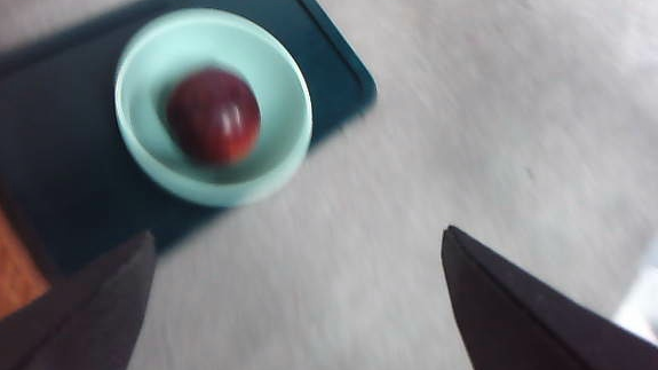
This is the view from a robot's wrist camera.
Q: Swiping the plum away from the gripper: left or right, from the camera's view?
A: Left
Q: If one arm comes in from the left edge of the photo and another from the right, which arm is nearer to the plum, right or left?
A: Left
